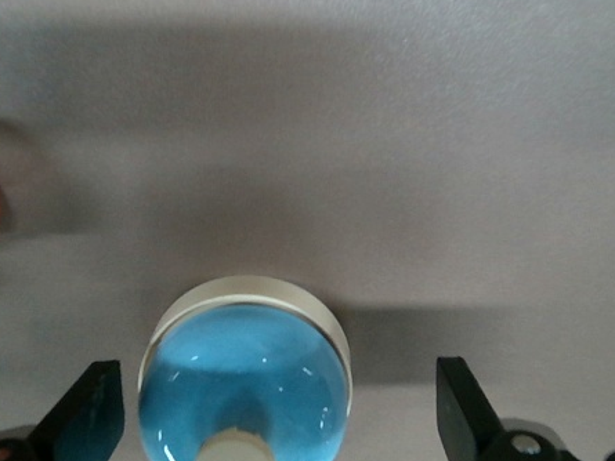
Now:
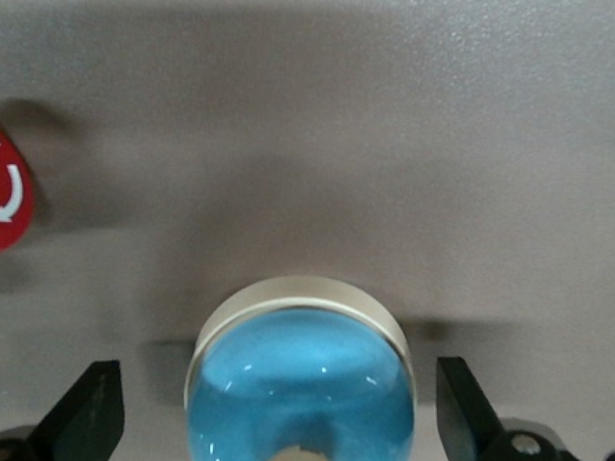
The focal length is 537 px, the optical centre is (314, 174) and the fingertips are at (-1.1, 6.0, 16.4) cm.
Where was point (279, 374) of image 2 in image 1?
[221, 363]
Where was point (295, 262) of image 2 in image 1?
[243, 263]
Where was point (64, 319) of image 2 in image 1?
[27, 318]
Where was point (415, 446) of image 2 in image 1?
[349, 428]
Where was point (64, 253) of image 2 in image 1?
[27, 256]
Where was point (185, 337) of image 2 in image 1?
[142, 333]
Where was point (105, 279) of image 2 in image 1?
[66, 280]
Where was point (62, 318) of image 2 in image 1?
[26, 317]
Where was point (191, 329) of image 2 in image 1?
[147, 325]
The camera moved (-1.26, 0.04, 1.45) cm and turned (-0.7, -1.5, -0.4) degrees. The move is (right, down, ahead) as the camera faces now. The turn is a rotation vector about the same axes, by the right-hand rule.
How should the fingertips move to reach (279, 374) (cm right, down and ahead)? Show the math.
Same point in image 1: (221, 363)
Lens distortion: small
With the camera's turn undone = (221, 363) rotated by (0.7, 1.5, 0.4) degrees = (234, 354)
Disparity in x = 234 - 279 = -45 px
Pixels from centre = 234 - 314 = -80 px
Depth = (focal length * move right - pixels from centre * move ahead) / disparity = (537 * (-1.26) - (-80) * 1.45) / (-45) = (-676.62 - (-116)) / (-45) = -560.62 / (-45) = 12.5 cm
Right of the camera = (x - centre x) * depth / focal length = (279 - 314) * 12.5 / 537 = -0.8 cm
Down from the camera = (y - centre y) * depth / focal length = (374 - 174) * 12.5 / 537 = 4.7 cm
From the fingertips = (right, down, depth) - fingertips = (-0.8, 4.7, 12.5) - (-1.1, 6.0, 16.4) = (0.3, -1.3, -3.9) cm
Is that point where the fingertips would close? maybe
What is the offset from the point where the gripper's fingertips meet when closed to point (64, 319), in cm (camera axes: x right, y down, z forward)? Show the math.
Same point in image 1: (27, 318)
Lens distortion: small
With the camera's turn undone = (27, 318) rotated by (0.7, 1.5, 0.4) degrees = (45, 307)
Disparity in x = 45 - 64 = -19 px
Pixels from centre = 45 - 314 = -269 px
Depth = (focal length * move right - pixels from centre * move ahead) / disparity = (537 * (-1.26) - (-269) * 1.45) / (-19) = (-676.62 - (-390.05)) / (-19) = -286.57 / (-19) = 15.1 cm
Right of the camera = (x - centre x) * depth / focal length = (64 - 314) * 15.1 / 537 = -7.0 cm
Down from the camera = (y - centre y) * depth / focal length = (319 - 174) * 15.1 / 537 = 4.1 cm
From the fingertips = (right, down, depth) - fingertips = (-7.0, 4.1, 15.1) - (-1.1, 6.0, 16.4) = (-5.9, -1.9, -1.3) cm
Is that point where the fingertips would close? no
